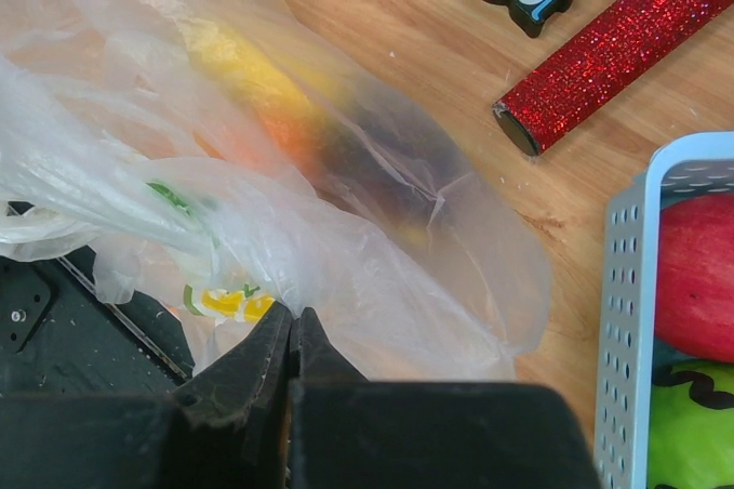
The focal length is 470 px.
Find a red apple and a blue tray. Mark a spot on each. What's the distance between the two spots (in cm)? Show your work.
Red apple: at (717, 272), depth ≈ 19.1 cm
Blue tray: at (630, 281), depth ≈ 21.3 cm
Gap across the image ≈ 2.2 cm
Depth gap = 21.3 − 19.1 = 2.2 cm
Straight-line distance = √(gap across the image² + depth gap²) = √(2.2² + 2.2²) = 3.1 cm
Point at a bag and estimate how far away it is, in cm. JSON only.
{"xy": [365, 249], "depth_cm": 15.0}
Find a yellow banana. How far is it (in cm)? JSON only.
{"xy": [249, 69], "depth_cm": 27.1}
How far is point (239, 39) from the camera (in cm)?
27.9
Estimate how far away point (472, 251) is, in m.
0.27
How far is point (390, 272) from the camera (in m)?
0.15
